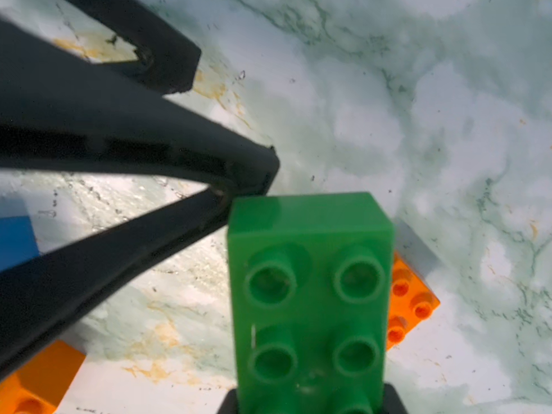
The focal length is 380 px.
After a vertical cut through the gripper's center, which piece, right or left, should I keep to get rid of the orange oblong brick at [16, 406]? Right.
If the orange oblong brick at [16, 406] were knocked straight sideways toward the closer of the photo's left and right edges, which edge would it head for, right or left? Left.
